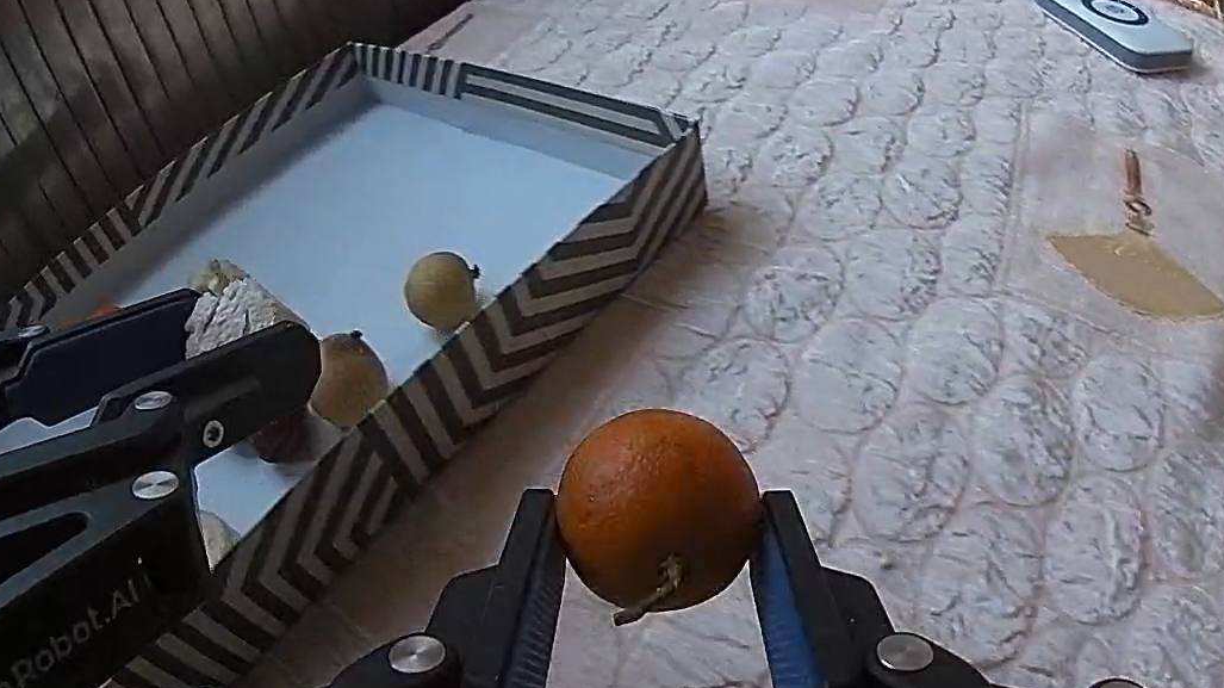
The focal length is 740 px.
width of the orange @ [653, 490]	0.031 m
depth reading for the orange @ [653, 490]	0.103 m
